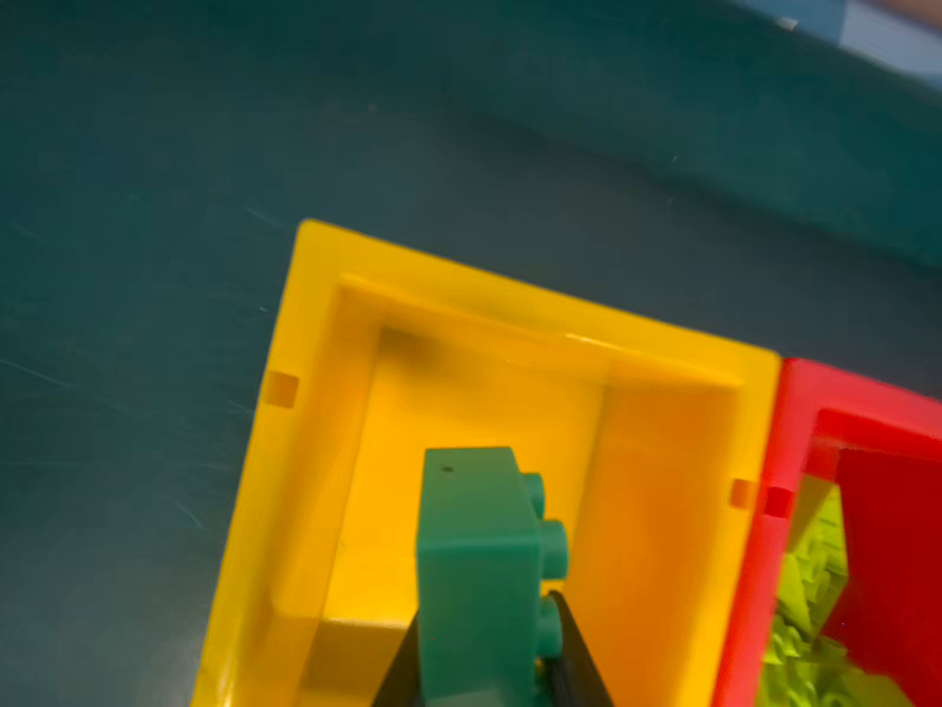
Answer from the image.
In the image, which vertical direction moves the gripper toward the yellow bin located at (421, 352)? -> up
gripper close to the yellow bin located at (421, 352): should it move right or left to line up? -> left
